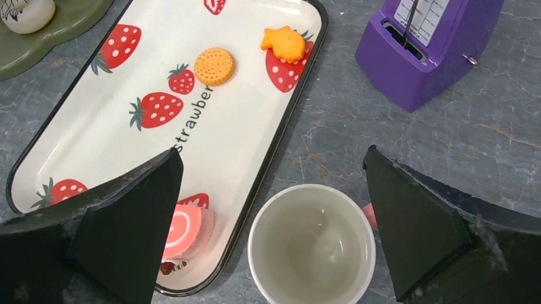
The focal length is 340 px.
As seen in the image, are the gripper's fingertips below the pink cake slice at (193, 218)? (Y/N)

N

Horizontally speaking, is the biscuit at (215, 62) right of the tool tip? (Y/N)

N

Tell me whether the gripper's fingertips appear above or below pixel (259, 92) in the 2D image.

below

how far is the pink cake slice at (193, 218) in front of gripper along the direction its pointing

about 0.037 m

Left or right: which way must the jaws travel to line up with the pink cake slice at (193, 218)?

left

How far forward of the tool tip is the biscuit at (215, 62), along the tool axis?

about 0.217 m

